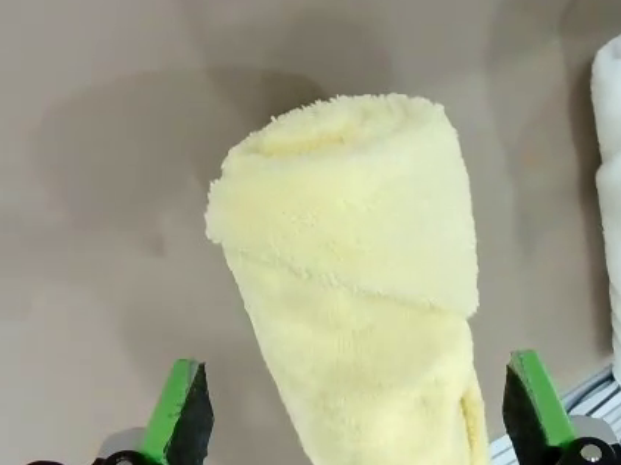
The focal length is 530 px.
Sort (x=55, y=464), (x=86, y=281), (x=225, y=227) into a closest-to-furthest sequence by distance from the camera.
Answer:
1. (x=55, y=464)
2. (x=225, y=227)
3. (x=86, y=281)

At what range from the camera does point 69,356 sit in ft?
0.653

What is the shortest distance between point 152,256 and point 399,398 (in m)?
0.103

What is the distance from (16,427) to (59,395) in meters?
0.030

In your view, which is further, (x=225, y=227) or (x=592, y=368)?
(x=592, y=368)

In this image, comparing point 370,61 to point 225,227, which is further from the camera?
point 370,61

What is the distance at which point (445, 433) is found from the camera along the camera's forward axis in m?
0.172

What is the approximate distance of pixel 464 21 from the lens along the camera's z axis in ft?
0.650

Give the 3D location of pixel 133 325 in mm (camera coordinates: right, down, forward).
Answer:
(-71, 37, 203)

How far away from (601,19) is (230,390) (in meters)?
0.246

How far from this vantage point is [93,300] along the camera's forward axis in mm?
194

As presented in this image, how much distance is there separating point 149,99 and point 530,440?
156 mm

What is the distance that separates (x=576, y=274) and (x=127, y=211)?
0.753 feet

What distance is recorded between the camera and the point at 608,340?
30.1 cm

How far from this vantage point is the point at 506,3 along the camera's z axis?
20.1 cm

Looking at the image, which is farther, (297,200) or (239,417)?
(239,417)

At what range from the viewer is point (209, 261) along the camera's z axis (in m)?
0.203

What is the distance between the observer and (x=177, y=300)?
0.205 meters

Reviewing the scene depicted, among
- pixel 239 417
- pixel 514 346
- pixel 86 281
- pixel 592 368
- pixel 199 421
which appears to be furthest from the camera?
pixel 592 368

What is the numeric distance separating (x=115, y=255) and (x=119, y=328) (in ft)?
0.103

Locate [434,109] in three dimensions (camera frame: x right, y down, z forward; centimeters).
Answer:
(3.6, -3.6, 14.9)

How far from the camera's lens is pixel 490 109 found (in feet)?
0.709

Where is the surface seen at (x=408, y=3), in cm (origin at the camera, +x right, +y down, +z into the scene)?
(3.7, -8.8, 18.9)
